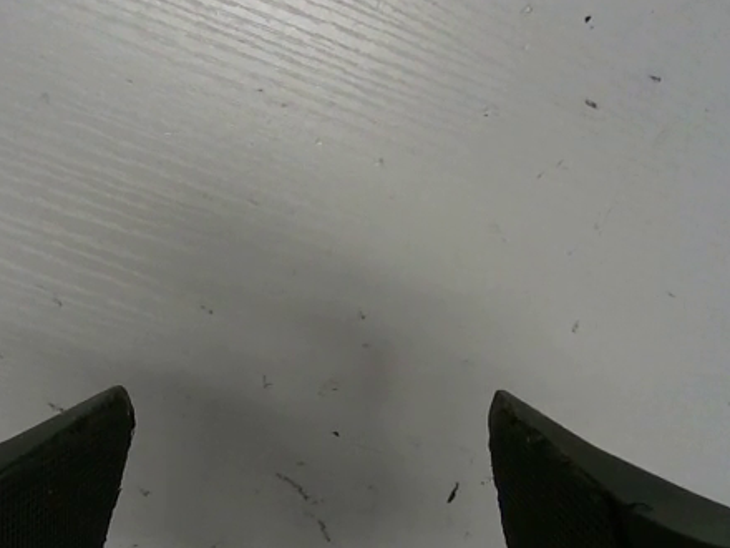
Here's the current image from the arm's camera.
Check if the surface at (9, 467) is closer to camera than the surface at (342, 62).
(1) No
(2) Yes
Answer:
(2)
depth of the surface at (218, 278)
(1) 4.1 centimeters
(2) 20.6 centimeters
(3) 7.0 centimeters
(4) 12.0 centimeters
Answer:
(2)
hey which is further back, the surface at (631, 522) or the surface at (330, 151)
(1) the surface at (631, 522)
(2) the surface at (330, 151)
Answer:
(2)
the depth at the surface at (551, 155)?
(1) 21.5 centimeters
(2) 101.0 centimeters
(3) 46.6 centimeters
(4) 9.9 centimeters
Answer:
(1)
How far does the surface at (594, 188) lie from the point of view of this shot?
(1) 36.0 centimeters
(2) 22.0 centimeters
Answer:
(2)
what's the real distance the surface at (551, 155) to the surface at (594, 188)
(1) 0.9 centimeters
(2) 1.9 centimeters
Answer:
(2)
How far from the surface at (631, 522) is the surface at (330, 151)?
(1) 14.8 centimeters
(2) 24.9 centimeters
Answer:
(1)
